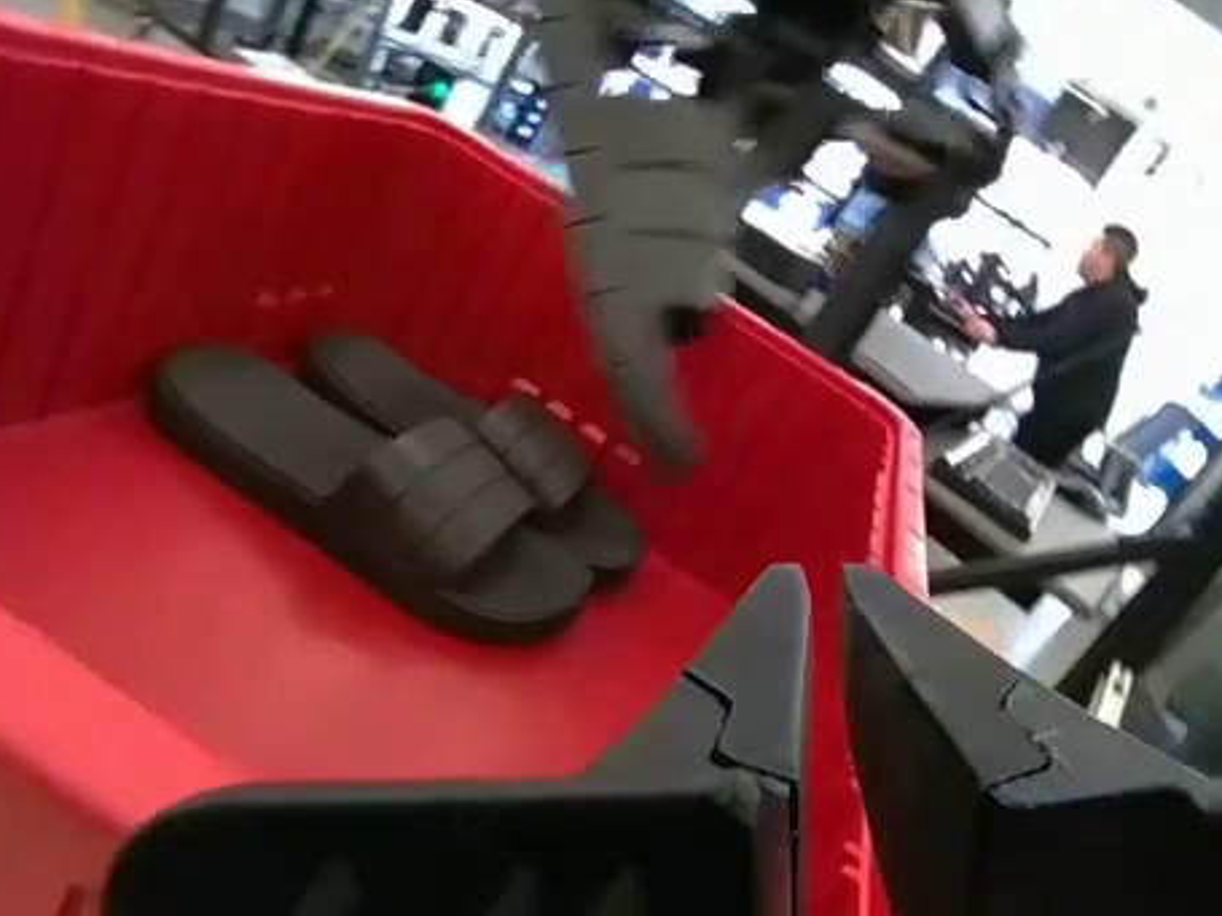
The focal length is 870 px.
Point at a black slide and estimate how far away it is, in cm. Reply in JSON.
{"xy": [409, 503], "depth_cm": 42.6}
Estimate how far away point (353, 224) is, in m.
0.567
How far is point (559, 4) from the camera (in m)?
0.371
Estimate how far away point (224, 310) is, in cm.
49.9
